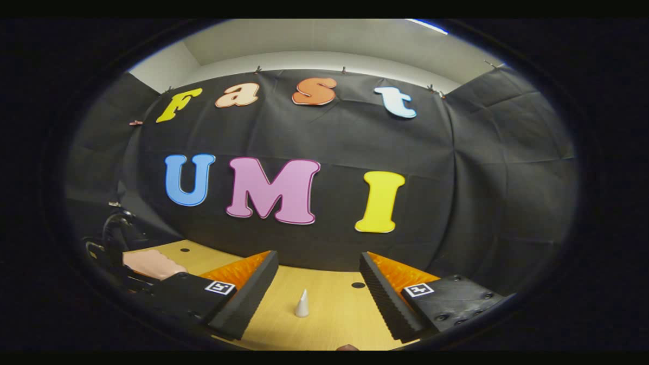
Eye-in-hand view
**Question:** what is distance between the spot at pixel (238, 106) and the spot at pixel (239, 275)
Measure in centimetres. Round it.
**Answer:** ~85 centimeters

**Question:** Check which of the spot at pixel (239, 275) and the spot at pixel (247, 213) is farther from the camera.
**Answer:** the spot at pixel (247, 213)

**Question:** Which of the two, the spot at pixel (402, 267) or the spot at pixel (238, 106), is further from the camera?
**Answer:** the spot at pixel (238, 106)

